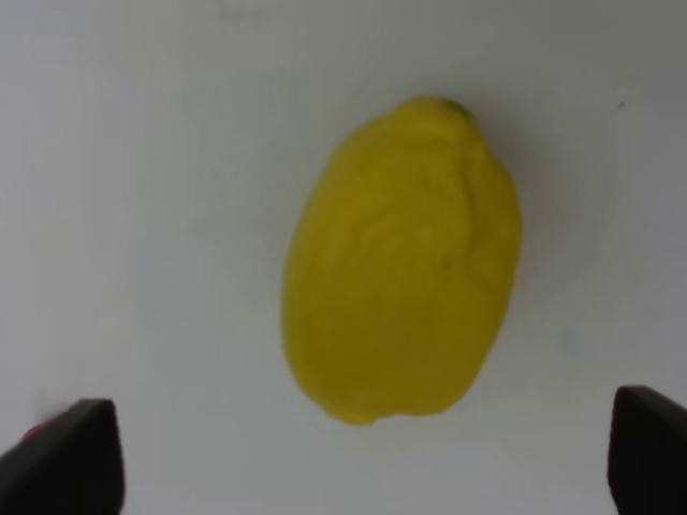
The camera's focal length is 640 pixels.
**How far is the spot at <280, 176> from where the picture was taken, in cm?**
About 20.1 centimeters.

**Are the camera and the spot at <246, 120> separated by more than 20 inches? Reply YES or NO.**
NO.

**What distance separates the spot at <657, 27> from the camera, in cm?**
About 19.5 centimeters.

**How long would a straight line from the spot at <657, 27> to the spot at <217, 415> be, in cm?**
About 18.4 centimeters.

